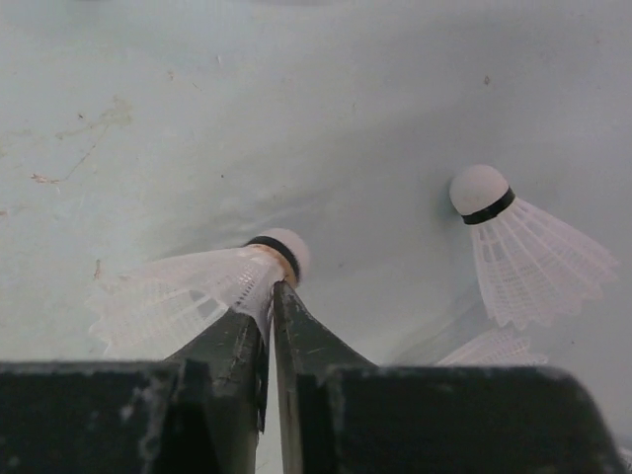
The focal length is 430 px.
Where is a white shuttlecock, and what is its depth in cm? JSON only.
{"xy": [544, 267], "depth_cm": 20.1}
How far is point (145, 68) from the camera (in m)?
0.149
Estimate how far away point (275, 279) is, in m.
0.149
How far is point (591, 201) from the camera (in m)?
0.285
